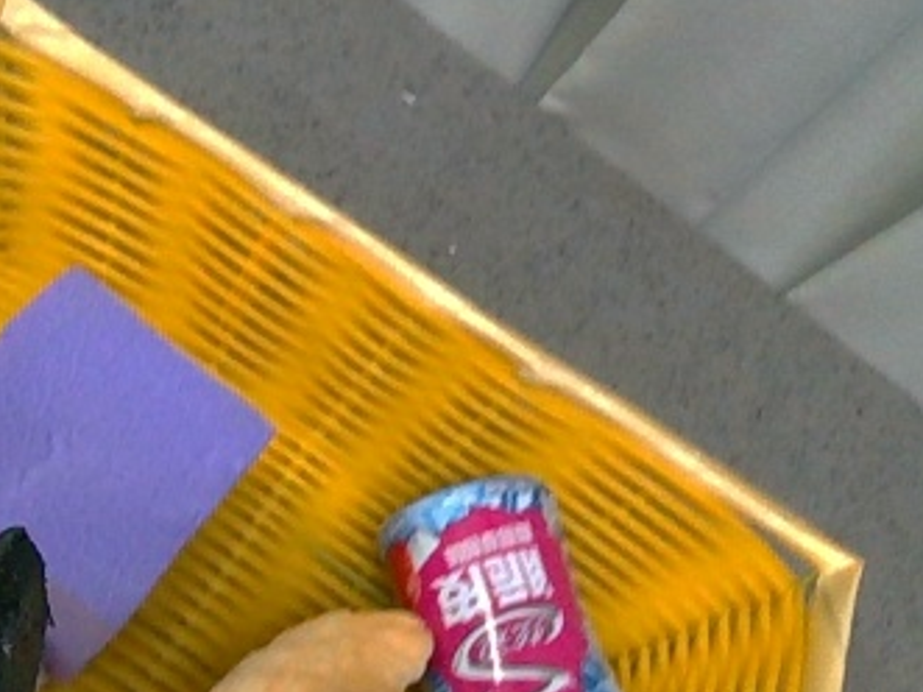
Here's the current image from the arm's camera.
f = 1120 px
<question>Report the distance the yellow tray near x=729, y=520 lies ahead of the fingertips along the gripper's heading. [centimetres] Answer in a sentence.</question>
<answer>Depth-wise, along the approach, the yellow tray near x=729, y=520 lies in front of the fingers by 16.0 cm.</answer>
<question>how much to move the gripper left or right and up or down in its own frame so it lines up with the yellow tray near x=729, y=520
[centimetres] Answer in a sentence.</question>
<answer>To center the yellow tray near x=729, y=520 on the tool axis, the gripper moves 8.0 cm right and 11.9 cm down.</answer>
